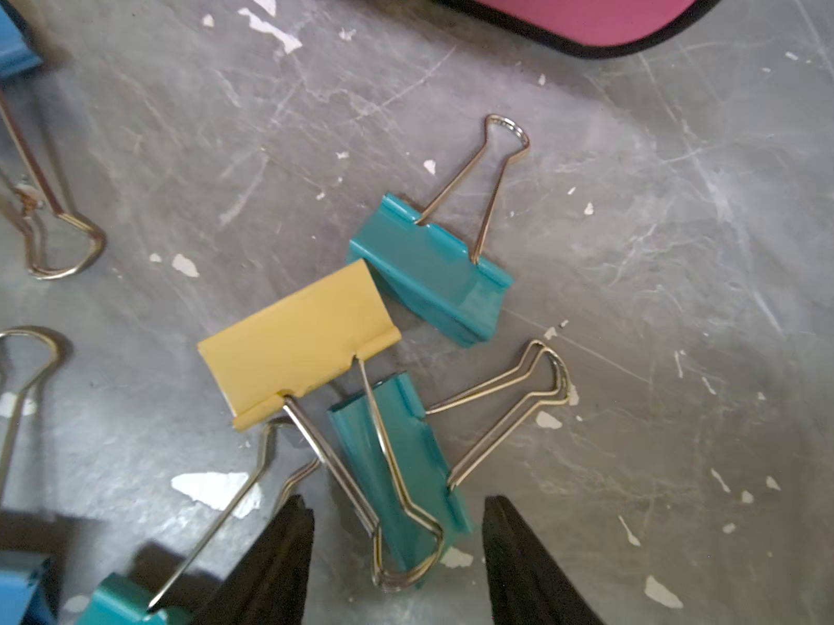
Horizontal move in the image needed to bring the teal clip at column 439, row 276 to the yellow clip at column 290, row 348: left.
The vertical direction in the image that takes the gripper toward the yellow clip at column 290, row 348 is up.
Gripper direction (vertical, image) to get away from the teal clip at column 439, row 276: down.
